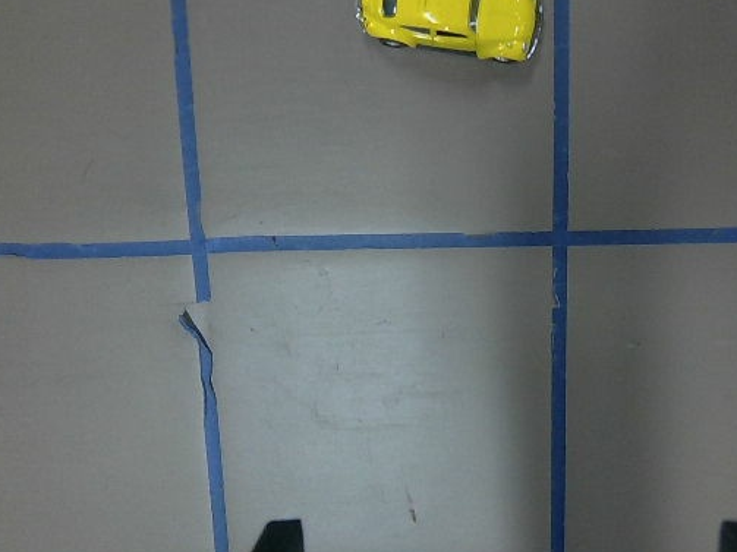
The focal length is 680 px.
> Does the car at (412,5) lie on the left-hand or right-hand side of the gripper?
Confirmed: left.
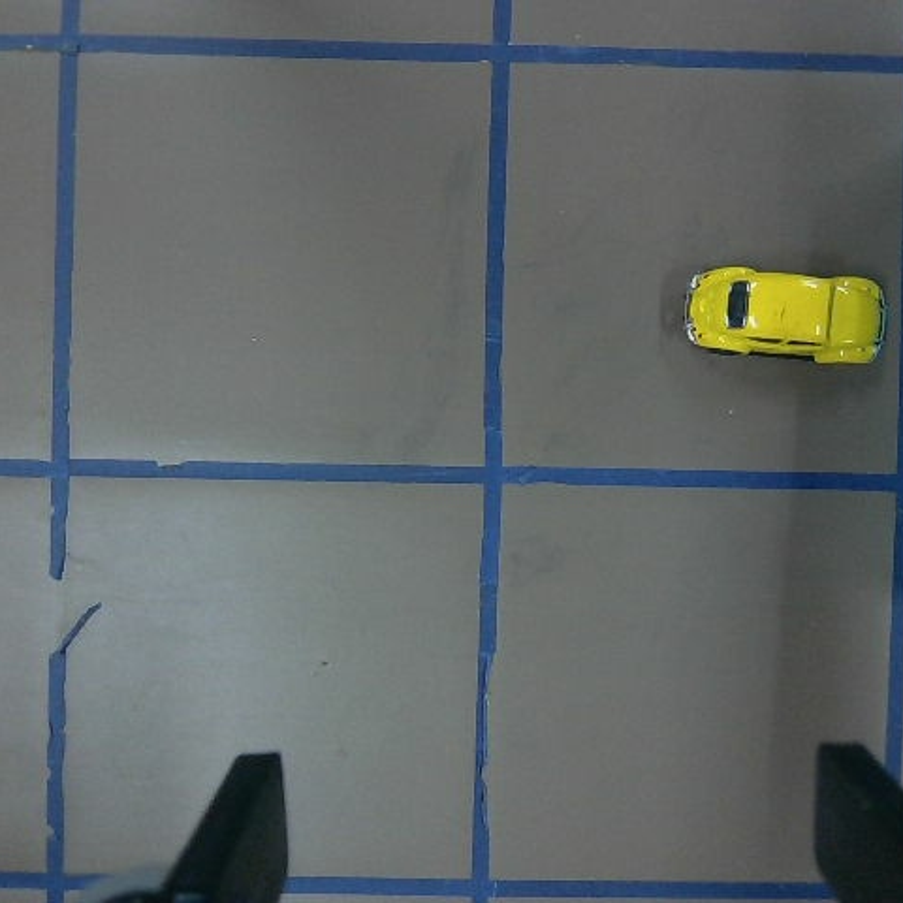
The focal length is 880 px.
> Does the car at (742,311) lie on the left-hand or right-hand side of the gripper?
Confirmed: right.
